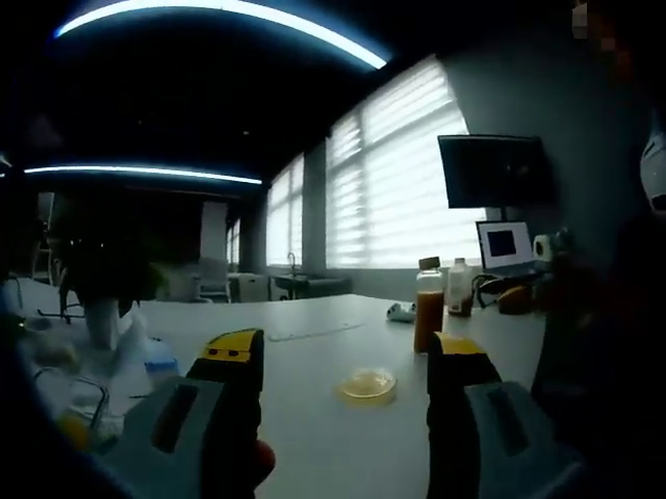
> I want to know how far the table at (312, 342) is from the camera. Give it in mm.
574
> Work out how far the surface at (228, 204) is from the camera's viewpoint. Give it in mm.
4815
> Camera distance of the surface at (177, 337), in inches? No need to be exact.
20
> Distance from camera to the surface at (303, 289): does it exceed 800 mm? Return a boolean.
true
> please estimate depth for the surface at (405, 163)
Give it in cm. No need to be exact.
170
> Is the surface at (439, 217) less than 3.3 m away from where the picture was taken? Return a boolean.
true
